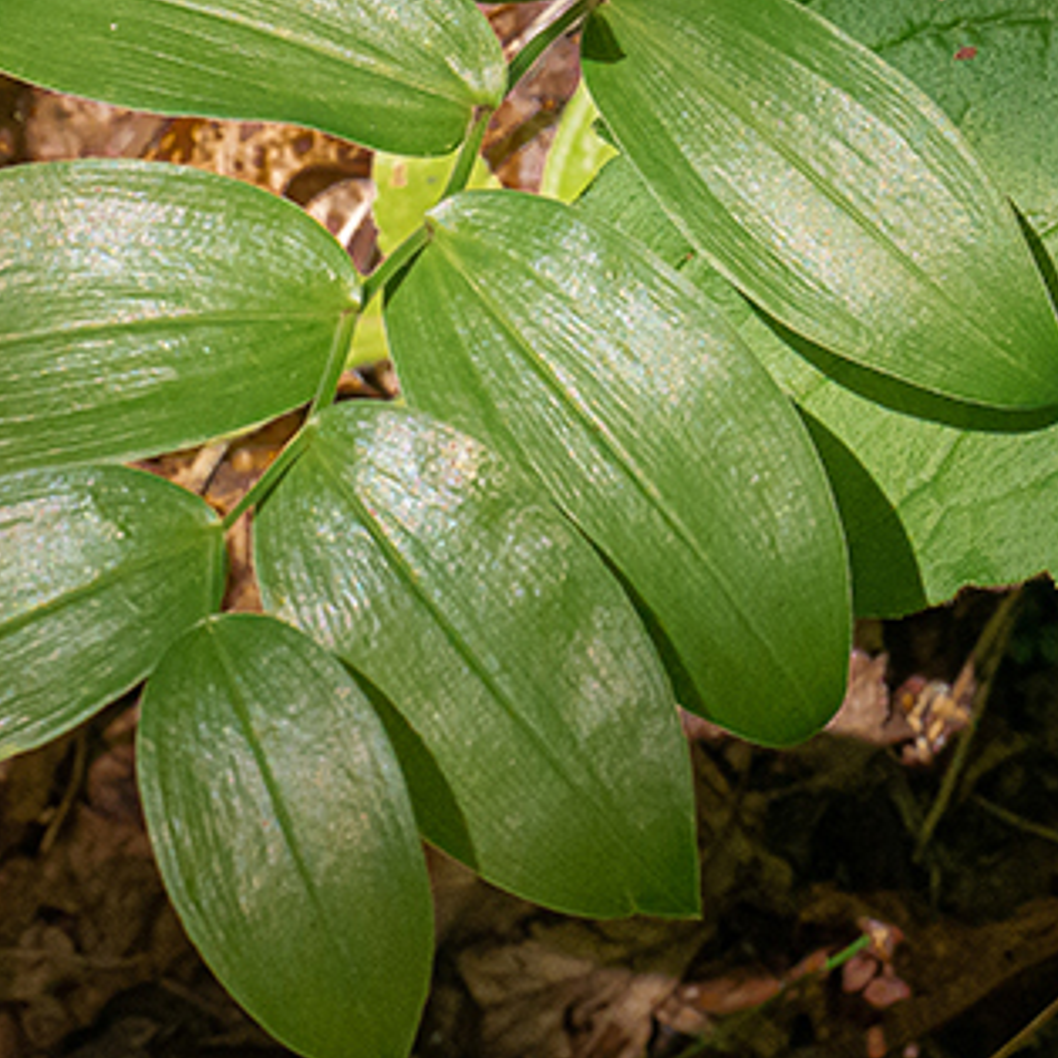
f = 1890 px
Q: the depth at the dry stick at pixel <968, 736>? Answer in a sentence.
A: The dry stick at pixel <968, 736> appears at a camera distance of 246 millimetres.
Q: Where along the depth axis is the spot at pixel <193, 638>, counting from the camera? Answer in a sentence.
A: From the lens, the spot at pixel <193, 638> is about 178 millimetres away.
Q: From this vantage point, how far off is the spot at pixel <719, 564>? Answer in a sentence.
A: The estimated depth of the spot at pixel <719, 564> from the camera is 176 millimetres.
